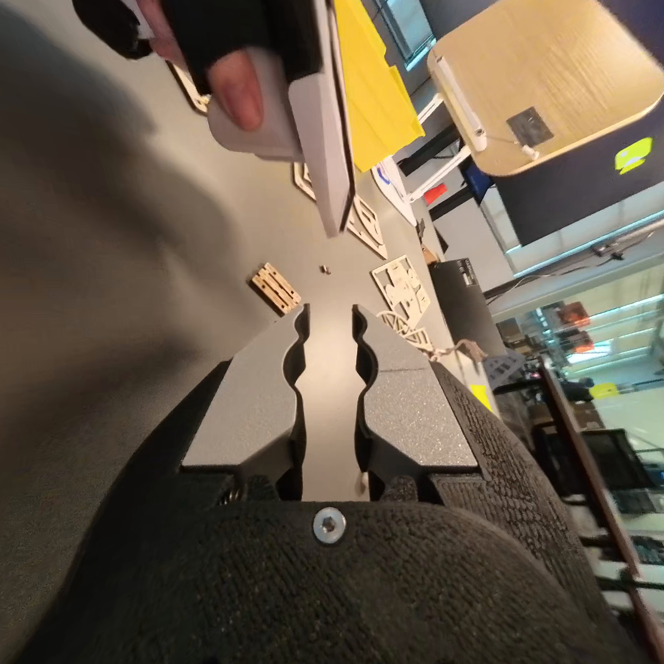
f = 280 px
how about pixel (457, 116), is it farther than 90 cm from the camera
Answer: No.
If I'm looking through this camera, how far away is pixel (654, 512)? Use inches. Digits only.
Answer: 165.2
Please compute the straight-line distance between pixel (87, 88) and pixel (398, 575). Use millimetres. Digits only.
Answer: 235
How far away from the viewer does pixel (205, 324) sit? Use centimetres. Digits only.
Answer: 14.4
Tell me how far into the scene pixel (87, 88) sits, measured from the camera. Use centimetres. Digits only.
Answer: 14.3
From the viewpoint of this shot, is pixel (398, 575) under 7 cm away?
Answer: Yes.
